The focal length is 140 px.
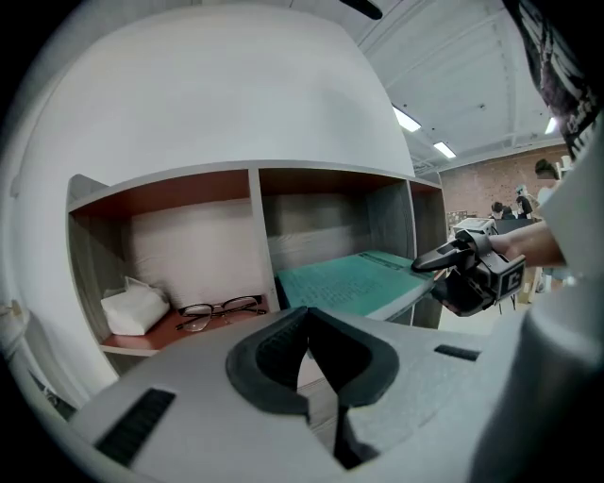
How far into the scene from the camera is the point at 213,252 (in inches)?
9.48

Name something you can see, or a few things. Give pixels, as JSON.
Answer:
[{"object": "white tissue pack", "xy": [134, 306]}]

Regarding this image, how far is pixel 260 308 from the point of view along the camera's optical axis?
0.687 feet

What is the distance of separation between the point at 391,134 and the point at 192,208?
69.9cm

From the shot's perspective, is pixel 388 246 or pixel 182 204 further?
pixel 388 246

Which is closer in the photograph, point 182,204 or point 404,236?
point 182,204

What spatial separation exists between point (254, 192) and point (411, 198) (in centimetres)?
30.9

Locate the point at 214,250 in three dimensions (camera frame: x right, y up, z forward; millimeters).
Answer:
(-169, -20, 241)

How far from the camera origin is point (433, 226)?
1.291ft

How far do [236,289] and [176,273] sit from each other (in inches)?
4.77

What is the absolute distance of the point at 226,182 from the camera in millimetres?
169

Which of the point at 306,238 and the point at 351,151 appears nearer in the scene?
the point at 306,238

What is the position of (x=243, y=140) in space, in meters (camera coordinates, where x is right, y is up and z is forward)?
(-0.131, 0.213, 0.253)

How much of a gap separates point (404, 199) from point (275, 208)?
0.925 feet

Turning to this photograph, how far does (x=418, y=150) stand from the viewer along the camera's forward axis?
2685 mm

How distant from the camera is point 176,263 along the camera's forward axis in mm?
213

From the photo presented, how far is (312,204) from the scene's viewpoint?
1.042 feet

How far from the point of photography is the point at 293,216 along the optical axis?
0.301m
